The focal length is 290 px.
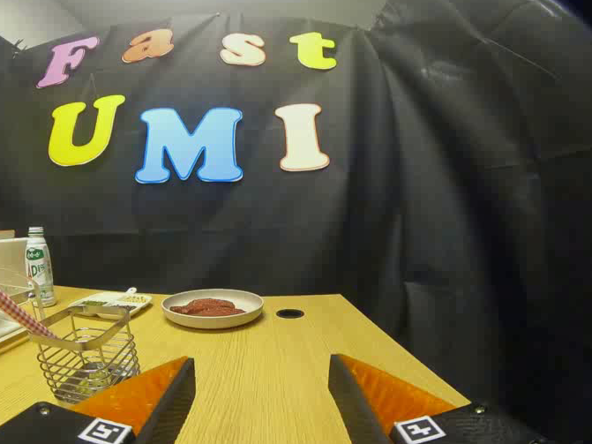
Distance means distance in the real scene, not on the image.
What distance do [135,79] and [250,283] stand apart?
0.977 meters

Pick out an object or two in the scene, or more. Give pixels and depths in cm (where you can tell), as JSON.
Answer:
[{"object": "plastic bottle", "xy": [39, 266], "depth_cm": 42.2}, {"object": "small flat tray", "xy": [111, 303]}, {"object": "red checked handle", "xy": [13, 310]}, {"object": "wire mesh basket", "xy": [88, 364]}]

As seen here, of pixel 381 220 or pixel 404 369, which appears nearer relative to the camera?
pixel 404 369

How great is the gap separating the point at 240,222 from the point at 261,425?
0.740 meters

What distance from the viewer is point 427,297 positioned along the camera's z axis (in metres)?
0.773

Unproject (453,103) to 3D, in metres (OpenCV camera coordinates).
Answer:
(0.473, -0.408, 0.694)

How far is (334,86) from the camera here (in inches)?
39.15

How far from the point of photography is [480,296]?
0.626 meters

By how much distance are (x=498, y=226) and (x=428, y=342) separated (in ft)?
1.404

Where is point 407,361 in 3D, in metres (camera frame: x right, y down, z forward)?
(0.145, 0.194, 0.303)

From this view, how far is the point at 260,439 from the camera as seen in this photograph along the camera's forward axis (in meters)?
0.161

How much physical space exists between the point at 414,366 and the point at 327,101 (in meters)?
0.988

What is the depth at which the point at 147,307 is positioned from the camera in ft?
1.783

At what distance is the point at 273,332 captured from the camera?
0.437m

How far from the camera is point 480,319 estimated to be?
60.6 cm

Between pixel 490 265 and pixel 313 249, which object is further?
pixel 313 249

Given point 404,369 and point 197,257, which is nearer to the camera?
point 404,369

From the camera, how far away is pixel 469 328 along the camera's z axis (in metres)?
0.628
